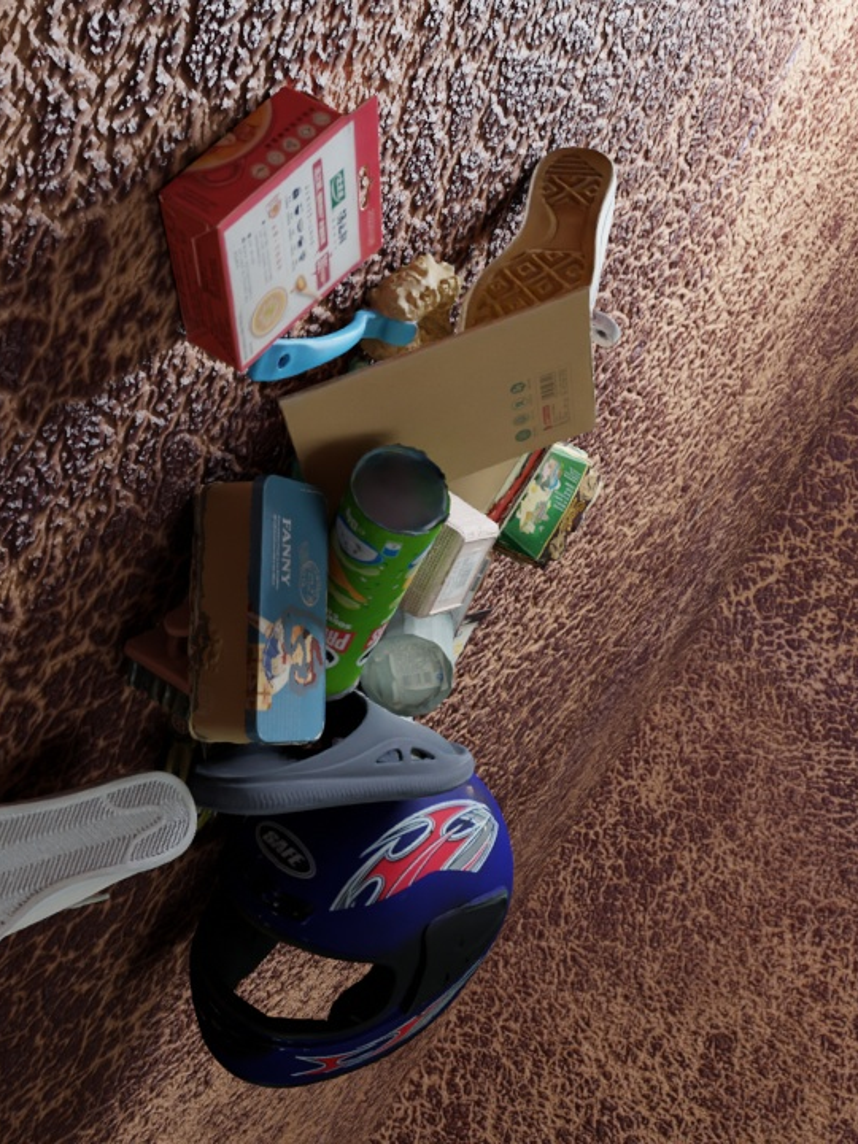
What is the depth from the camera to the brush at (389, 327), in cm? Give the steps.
Edges: (254, 381), (452, 266)
Physical size parallel to the image plane ≈ 14.7 cm
Apparent size = √((452 - 254)² + (381 - 266)²) = 229 px
Focal length ≈ 1460 px
Depth = focal length × physical size / apparent size = 1460 × 14.7 / 229 = 93.7 cm
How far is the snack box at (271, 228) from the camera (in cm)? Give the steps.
Edges: (178, 301), (377, 118)
Physical size parallel to the image plane ≈ 14.7 cm
Apparent size = √((377 - 178)² + (301 - 118)²) = 270 px
Depth = focal length × physical size / apparent size = 1460 × 14.7 / 270 = 79.5 cm
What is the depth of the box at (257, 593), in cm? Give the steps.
Edges: (270, 475), (267, 745)
Physical size parallel to the image plane ≈ 17.3 cm
Apparent size = √((270 - 267)² + (745 - 475)²) = 270 px
Depth = focal length × physical size / apparent size = 1460 × 17.3 / 270 = 93.5 cm
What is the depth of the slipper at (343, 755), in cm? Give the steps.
Edges: (185, 780), (465, 748)
Physical size parallel to the image plane ≈ 21.5 cm
Apparent size = √((465 - 185)² + (780 - 748)²) = 282 px
Depth = focal length × physical size / apparent size = 1460 × 21.5 / 282 = 111.3 cm
